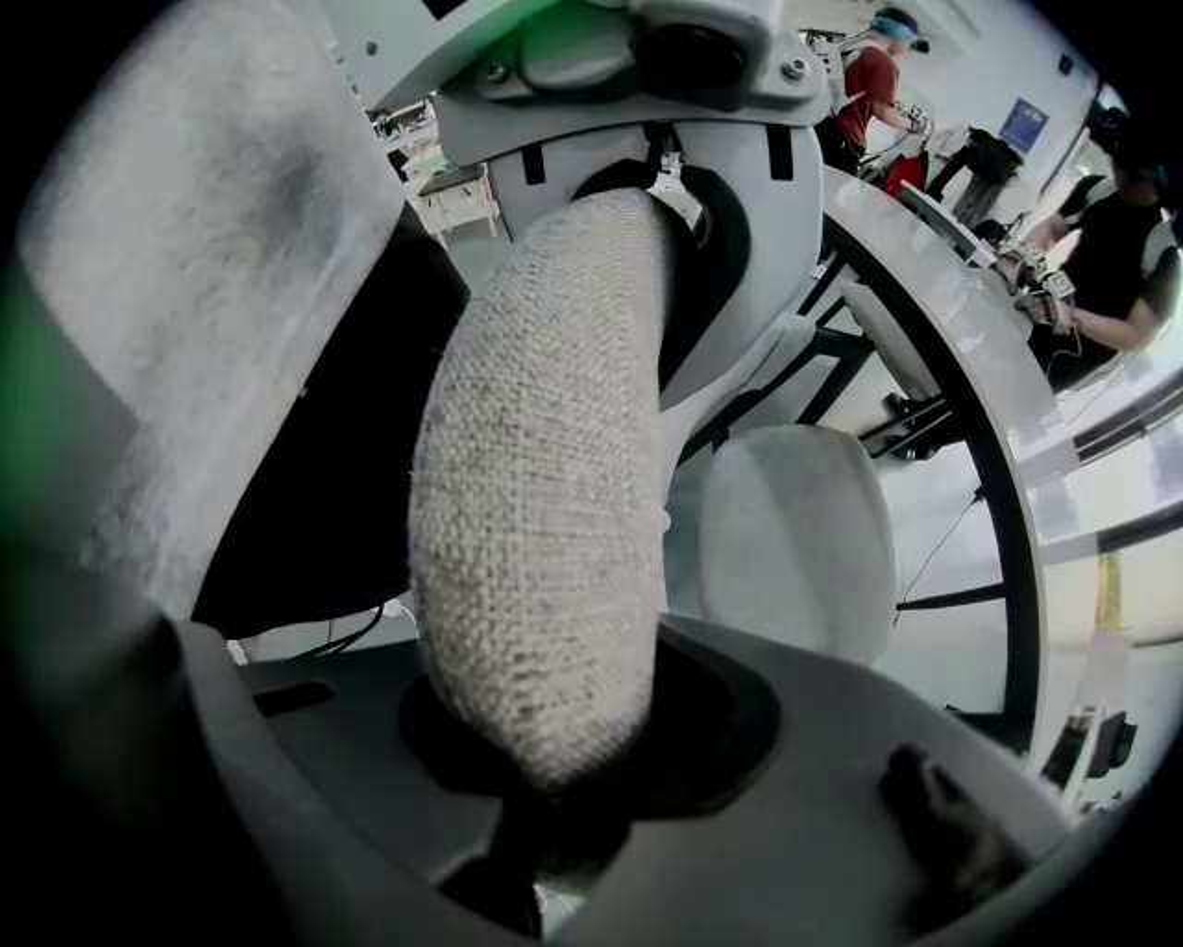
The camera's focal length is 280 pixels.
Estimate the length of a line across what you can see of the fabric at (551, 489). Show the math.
True span ≈ 6.5 cm
Edge pixels: (413, 485), (659, 493)
Span in the image = sqrt((659 - 413)^2 + (493 - 485)^2) = 246 px
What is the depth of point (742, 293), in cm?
7.1
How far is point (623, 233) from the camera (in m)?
0.08
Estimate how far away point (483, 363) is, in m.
0.06
